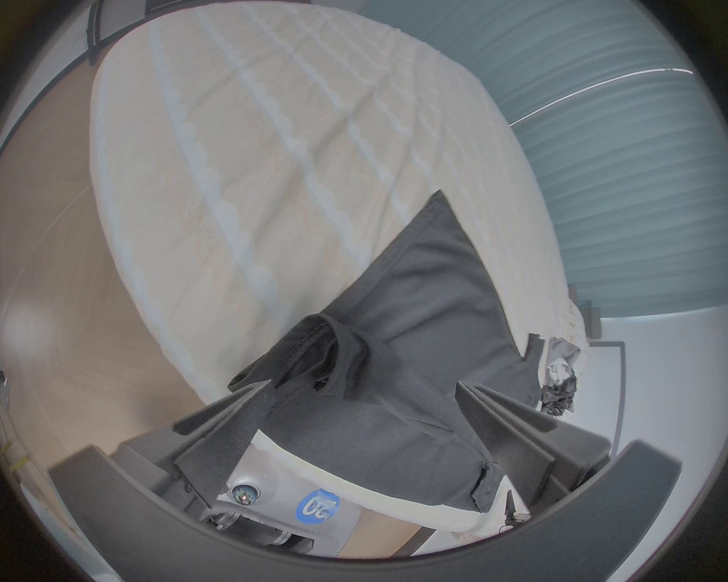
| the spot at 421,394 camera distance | 17.1 centimetres |
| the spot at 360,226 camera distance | 16.3 centimetres |
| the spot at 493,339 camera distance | 24.7 centimetres |
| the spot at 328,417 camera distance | 13.4 centimetres |
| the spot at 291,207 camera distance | 13.3 centimetres |
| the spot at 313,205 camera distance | 14.3 centimetres |
